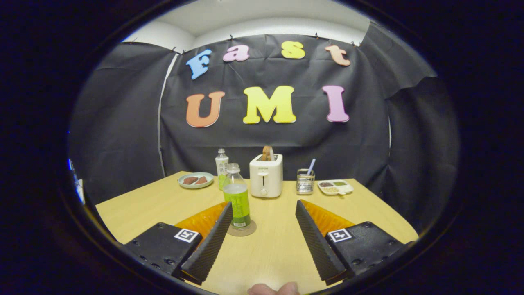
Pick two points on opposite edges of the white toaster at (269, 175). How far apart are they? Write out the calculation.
Real span ≈ 12.7 cm
Edges: (250, 176), (282, 175)
Span in the image = sqrt((282 - 250)^2 + (176 - 175)^2) = 32 px
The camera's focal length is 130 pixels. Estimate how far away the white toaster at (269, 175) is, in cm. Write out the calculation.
Distance = focal length * real span / span in the image = 130 * 12.7 / 32 = 51.6 cm
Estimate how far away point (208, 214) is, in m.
0.104
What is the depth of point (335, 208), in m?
0.365
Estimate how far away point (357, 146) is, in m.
0.684
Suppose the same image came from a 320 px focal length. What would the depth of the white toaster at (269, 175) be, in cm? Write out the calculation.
Distance = focal length * real span / span in the image = 320 * 12.7 / 32 = 127.0 cm
